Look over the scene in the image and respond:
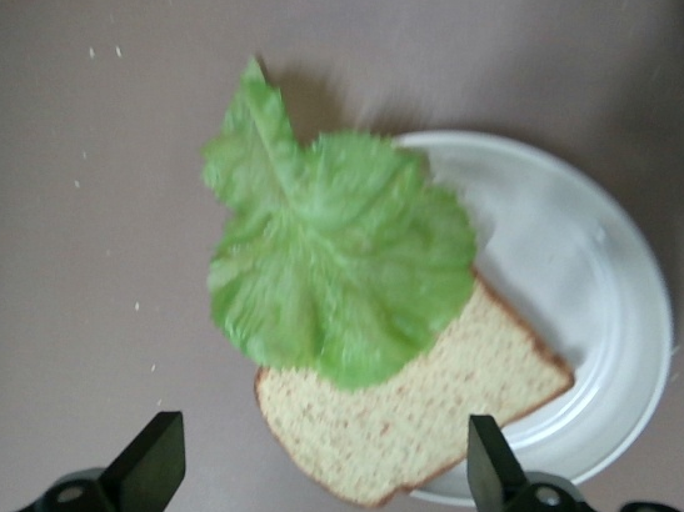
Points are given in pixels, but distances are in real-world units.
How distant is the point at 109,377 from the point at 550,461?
0.31 m

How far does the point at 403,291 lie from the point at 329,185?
0.06 metres

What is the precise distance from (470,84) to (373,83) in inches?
1.86

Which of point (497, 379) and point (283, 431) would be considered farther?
point (283, 431)

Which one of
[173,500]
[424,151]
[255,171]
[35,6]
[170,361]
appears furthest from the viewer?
[173,500]

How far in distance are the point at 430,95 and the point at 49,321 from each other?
13.05 inches

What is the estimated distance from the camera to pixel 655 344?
206 mm

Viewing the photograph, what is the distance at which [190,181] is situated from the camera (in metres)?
0.29

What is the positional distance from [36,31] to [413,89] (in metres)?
0.23

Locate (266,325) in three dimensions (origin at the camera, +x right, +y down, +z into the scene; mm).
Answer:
(-35, 32, 228)

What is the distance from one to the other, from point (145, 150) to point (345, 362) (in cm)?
17.8

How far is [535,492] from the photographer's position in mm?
104

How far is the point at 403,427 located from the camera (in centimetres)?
25.0

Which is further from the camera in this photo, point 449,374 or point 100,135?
point 100,135

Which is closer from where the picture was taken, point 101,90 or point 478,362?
point 478,362

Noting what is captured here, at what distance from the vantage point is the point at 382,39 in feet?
0.74

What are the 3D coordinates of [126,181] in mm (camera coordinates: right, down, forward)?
(-135, -47, 308)

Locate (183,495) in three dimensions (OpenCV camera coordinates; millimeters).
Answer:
(-126, 191, 390)

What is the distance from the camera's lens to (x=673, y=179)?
20.3cm

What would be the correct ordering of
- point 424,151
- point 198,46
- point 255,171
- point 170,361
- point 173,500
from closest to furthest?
point 424,151 < point 255,171 < point 198,46 < point 170,361 < point 173,500

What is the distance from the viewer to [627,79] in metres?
0.20

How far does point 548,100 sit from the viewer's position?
8.28 inches

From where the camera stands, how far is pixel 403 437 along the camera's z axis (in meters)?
0.25
